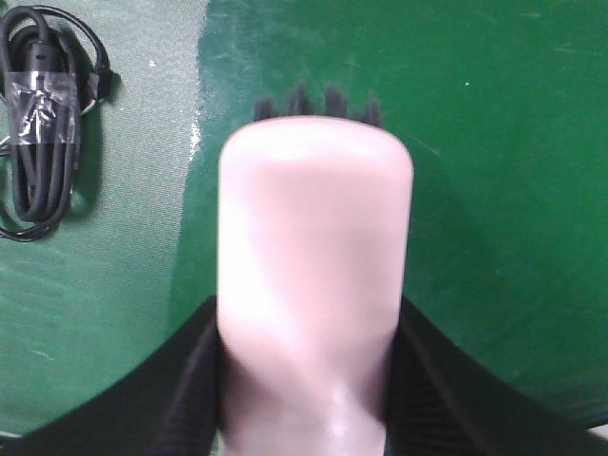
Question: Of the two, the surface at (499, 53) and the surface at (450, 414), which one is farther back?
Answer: The surface at (499, 53) is further.

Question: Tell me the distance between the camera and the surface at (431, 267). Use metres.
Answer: 0.270 m from the camera.

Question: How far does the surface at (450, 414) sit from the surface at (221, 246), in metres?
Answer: It's about 0.058 m.

